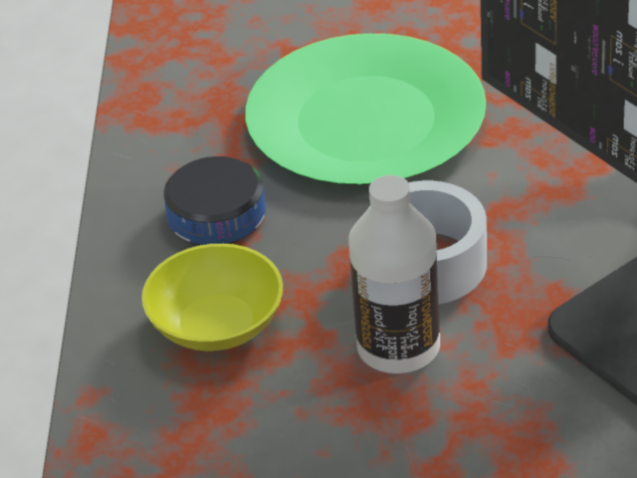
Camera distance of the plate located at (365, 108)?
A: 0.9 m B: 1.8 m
B
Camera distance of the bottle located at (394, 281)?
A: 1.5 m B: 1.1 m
A
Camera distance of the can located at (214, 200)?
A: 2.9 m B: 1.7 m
B
